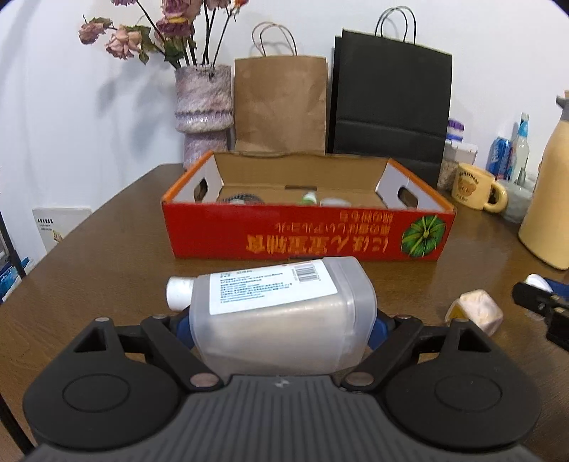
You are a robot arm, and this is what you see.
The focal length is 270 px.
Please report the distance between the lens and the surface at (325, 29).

About 47.3 cm.

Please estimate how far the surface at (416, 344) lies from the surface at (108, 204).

About 51.3 cm.

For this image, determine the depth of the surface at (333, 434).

About 4.1 cm.

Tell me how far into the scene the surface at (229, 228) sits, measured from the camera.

About 26.5 cm.

